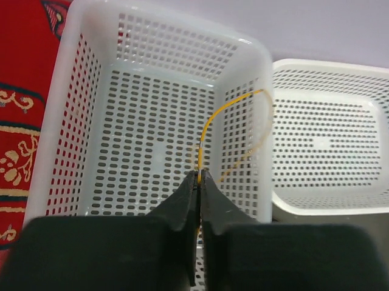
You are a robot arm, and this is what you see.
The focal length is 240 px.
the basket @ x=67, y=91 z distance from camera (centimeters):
24.8
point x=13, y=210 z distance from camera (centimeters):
20.0
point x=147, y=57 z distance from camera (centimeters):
35.8
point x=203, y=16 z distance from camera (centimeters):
30.9
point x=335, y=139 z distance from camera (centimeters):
46.2
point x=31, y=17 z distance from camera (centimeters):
22.0
